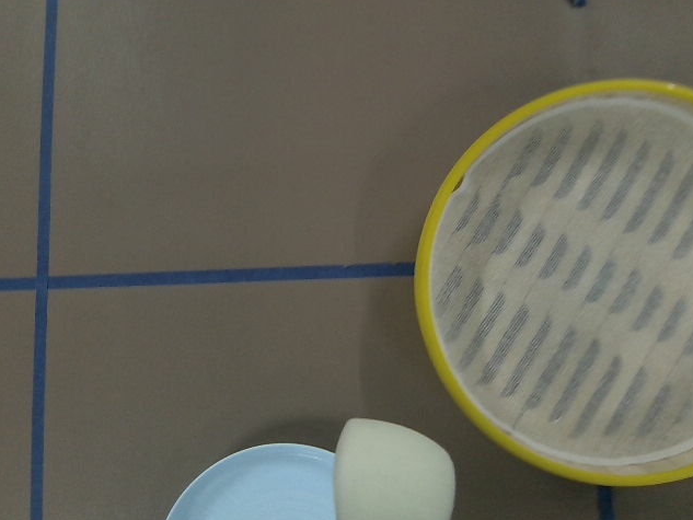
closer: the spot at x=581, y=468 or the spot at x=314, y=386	spot at x=581, y=468
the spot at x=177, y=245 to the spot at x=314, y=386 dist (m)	0.146
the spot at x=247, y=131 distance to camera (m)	0.382
